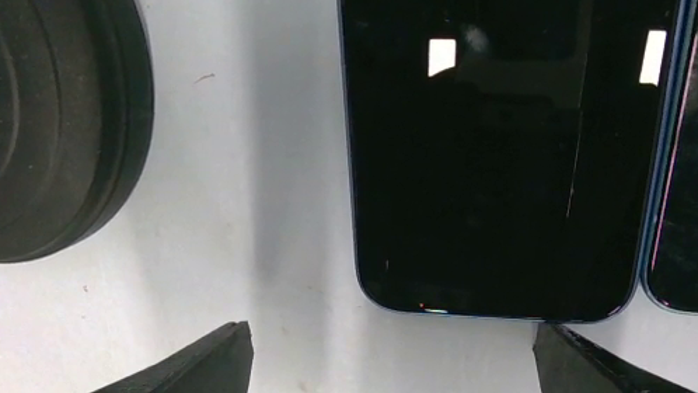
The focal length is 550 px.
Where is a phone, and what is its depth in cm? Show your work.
Position in the image: (508, 58)
Endpoints: (348, 127), (658, 127)
Size in the image = 658 - 348 = 310 px
Real size ≈ 7.0 cm
Distance = focal length × real size / size in the image = 550 × 7.0 / 310 = 12.4 cm
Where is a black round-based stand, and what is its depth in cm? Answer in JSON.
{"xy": [46, 59], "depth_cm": 12.6}
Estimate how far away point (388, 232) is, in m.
0.14
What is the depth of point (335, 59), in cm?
13.1
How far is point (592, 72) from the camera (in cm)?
11.7
